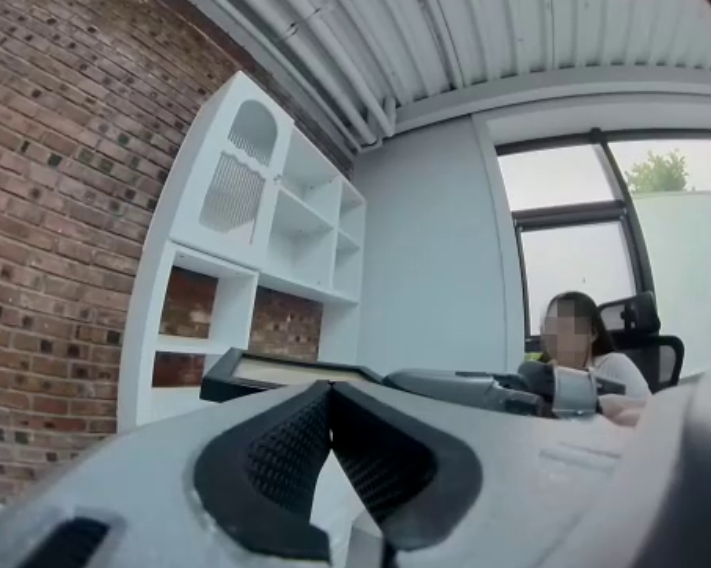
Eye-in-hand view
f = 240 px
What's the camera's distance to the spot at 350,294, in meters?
1.289
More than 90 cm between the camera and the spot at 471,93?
Yes
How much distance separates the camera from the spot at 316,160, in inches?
40.5
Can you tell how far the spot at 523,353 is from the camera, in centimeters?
111.0
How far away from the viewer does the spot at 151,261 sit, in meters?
0.475
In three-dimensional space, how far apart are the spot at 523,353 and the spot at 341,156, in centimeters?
184.2
